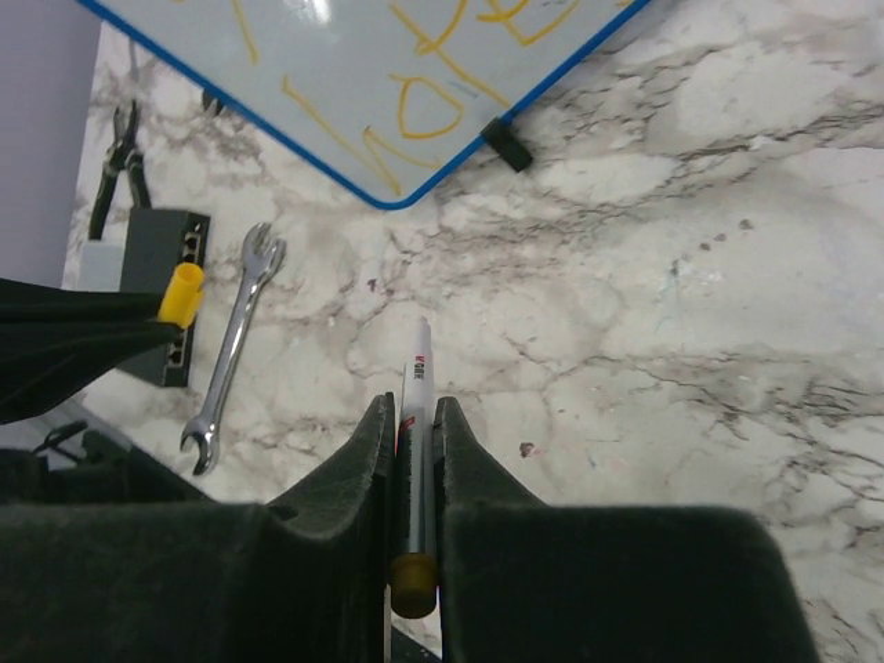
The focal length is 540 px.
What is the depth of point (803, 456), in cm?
22.5
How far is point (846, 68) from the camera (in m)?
0.224
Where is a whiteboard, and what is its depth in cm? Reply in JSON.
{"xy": [381, 90], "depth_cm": 27.1}
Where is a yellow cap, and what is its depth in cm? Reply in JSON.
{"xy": [183, 300], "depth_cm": 23.0}
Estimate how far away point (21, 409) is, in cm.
23.4
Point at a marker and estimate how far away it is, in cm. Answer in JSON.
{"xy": [412, 549], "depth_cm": 9.0}
